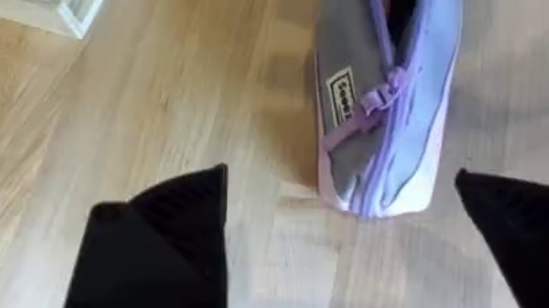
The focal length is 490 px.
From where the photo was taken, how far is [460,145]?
34.4 cm

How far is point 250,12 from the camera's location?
393mm

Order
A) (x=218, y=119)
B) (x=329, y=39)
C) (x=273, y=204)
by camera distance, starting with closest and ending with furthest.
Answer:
(x=329, y=39) → (x=273, y=204) → (x=218, y=119)

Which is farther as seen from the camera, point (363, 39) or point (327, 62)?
point (327, 62)

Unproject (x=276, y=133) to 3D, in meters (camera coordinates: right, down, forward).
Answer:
(0.001, -0.015, 0.356)

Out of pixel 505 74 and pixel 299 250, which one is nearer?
pixel 299 250

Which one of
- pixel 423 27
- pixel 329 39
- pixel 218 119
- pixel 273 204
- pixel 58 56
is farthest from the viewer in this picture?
pixel 58 56

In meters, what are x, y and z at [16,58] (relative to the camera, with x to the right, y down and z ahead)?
(-0.215, -0.080, 0.395)

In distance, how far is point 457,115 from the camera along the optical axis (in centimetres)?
35.2

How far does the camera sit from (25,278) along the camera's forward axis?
332mm

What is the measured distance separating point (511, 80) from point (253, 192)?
0.640 ft

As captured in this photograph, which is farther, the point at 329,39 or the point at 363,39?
the point at 329,39

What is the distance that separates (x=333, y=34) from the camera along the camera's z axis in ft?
0.995

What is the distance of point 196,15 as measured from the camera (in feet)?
1.300

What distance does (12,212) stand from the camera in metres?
0.349

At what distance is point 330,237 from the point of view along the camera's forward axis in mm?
329

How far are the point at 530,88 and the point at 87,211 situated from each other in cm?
32.2

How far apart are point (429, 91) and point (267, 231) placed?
0.451 feet

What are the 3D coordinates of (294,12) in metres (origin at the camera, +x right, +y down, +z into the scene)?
(0.015, -0.111, 0.390)

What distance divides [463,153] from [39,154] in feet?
1.003

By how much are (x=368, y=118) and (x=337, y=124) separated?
0.030 metres

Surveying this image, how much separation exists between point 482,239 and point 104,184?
0.845 feet

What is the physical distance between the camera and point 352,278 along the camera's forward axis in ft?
1.046
